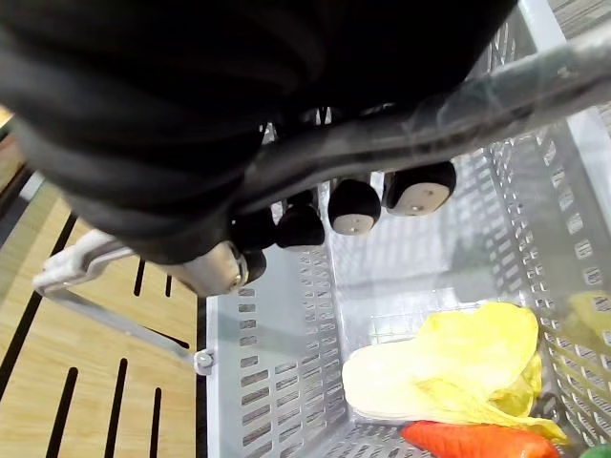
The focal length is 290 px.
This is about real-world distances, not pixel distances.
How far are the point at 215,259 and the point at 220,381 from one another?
156mm

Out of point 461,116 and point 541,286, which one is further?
point 541,286

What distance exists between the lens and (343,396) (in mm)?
325

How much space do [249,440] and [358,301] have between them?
196 millimetres

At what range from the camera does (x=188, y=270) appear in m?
0.09

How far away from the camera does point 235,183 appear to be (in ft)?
0.23

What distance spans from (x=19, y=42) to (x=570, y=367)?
27.4cm

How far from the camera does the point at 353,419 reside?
12.48 inches

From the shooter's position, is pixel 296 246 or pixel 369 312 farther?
pixel 369 312

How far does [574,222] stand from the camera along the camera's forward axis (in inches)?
5.36

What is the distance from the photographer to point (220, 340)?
0.21 m

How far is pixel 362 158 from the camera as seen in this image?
0.07 metres

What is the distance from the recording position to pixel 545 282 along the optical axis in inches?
7.47

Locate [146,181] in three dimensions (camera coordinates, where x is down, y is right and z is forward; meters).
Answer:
(-0.011, -0.028, 0.054)

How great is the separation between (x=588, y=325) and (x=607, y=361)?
0.02 m

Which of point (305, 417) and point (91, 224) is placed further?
point (305, 417)

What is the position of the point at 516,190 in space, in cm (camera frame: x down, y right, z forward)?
(-3.7, 16.2, 21.2)
